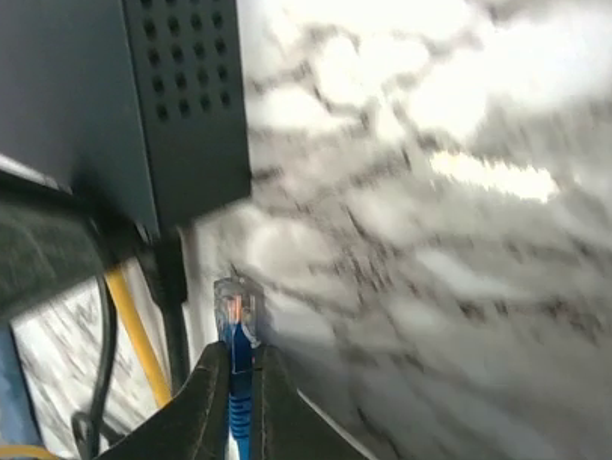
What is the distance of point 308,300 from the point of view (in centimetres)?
13.2

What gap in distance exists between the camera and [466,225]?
0.315 feet

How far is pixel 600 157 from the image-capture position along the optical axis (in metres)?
0.078

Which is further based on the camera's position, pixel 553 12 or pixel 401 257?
pixel 401 257

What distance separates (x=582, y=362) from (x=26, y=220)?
10.6 cm

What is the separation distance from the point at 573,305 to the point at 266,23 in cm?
7.4

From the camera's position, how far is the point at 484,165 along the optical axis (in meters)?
0.091

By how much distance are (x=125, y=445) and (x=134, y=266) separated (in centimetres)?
11.7

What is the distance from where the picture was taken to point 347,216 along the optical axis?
115 mm

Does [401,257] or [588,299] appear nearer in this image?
[588,299]

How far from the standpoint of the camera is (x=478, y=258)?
0.316 ft

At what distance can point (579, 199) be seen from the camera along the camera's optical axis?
0.269 feet

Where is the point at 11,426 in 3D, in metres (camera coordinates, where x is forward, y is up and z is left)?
(0.452, -0.158, 0.239)

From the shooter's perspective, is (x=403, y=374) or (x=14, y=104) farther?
(x=14, y=104)

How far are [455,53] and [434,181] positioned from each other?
20 millimetres

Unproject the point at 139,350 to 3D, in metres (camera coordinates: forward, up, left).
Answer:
(0.192, -0.040, 0.055)

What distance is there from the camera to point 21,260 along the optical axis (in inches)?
4.77
